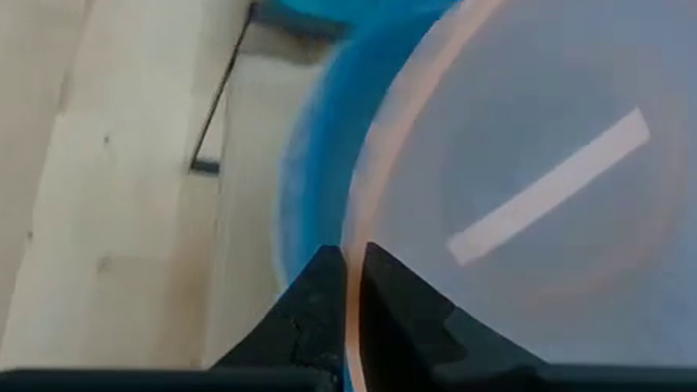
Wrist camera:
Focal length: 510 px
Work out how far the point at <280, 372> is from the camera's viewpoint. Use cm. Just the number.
3.5
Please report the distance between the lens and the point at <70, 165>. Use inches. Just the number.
13.0
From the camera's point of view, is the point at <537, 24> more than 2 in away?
Yes.
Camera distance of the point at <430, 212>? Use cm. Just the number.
13.3
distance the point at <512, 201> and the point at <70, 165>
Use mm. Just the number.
305
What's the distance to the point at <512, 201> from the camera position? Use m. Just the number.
0.144
